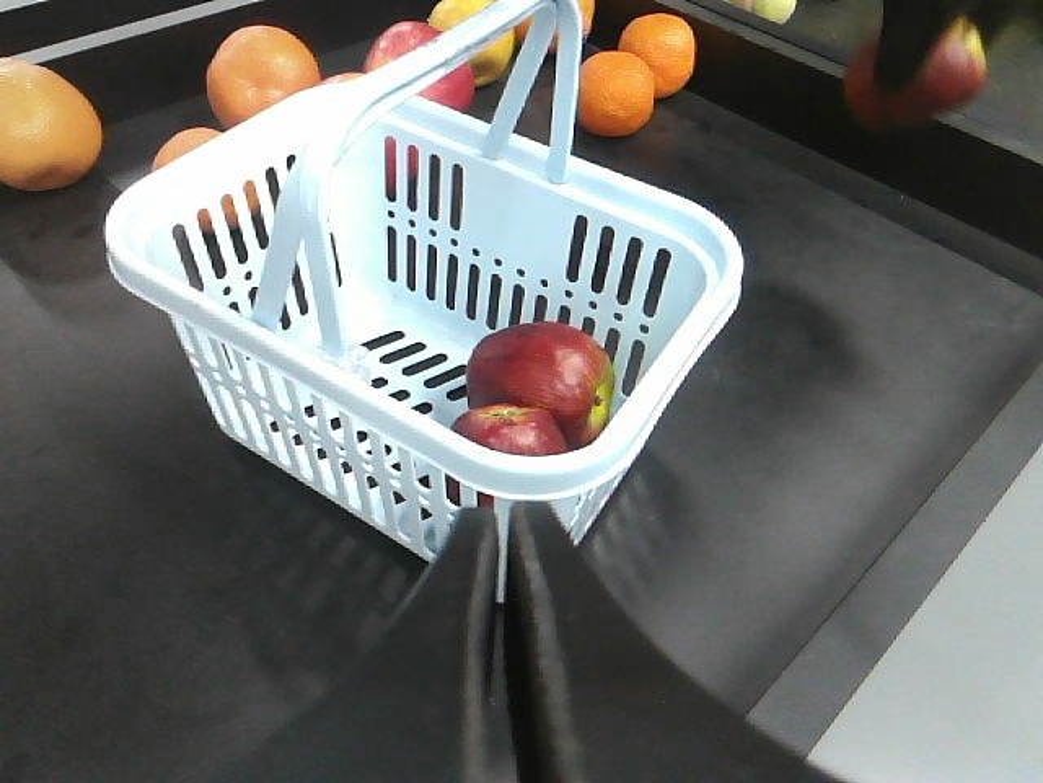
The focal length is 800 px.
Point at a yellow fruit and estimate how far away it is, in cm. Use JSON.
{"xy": [52, 134], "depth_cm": 58.9}
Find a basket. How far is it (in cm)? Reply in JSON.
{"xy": [290, 232], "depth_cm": 28.9}
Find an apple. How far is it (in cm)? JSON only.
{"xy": [548, 366], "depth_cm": 42.7}
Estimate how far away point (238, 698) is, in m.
0.38
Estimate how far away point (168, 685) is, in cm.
37.8
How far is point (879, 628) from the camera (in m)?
0.34
